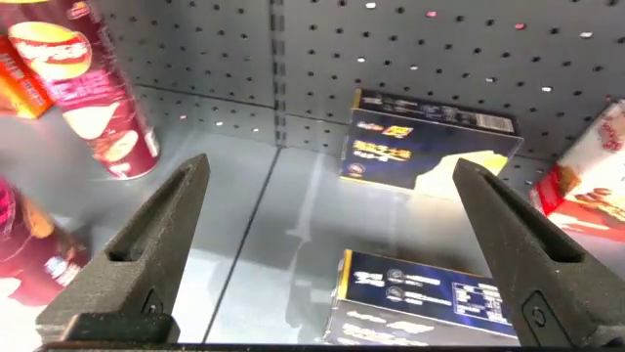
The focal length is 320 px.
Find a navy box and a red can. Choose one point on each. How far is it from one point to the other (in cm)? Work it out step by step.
Navy box: pixel (411, 135), depth ≈ 31.4 cm
Red can: pixel (57, 29), depth ≈ 24.8 cm
Gap in the image plane ≈ 30.6 cm
Depth gap = 31.4 - 24.8 = 6.6 cm
Total distance = √(gap in the image plane² + depth gap²) = √(30.6² + 6.6²) = 31.3 cm
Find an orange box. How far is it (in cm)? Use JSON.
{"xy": [24, 99], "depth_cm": 41.4}
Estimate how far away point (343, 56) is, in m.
0.307
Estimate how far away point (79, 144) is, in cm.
40.5
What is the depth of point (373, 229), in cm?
34.4
